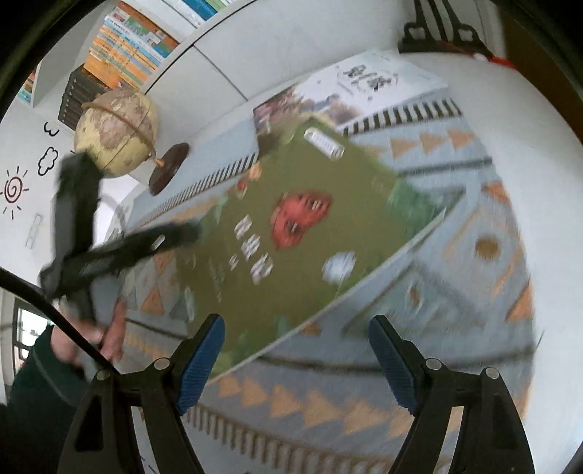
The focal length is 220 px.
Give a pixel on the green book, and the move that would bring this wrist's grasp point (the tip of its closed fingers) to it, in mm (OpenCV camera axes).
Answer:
[291,237], offset (-3, -52, 41)

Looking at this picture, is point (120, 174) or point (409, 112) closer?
point (409, 112)

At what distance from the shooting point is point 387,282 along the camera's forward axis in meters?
0.12

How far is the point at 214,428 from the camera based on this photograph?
14.4 centimetres

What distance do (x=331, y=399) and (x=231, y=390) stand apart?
0.270 ft

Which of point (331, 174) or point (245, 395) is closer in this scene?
point (245, 395)

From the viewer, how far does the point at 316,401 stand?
0.12 metres

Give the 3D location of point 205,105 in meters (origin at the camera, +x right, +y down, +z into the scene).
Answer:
(-0.186, -0.318, 0.361)

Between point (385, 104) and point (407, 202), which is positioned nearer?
point (407, 202)

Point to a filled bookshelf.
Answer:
[121,37]

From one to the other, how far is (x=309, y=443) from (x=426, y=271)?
130 millimetres

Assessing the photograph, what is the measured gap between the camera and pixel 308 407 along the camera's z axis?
0.391 ft

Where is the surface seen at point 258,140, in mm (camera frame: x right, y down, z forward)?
(-44, -143, 246)

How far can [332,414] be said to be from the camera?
0.11 meters

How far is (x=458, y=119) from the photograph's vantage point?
12.6 cm

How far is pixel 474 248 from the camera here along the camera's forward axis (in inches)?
3.99

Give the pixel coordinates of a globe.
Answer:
[116,131]

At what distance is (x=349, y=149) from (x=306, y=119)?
81 mm

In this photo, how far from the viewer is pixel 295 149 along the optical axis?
0.665 ft

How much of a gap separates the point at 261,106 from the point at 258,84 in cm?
9.8
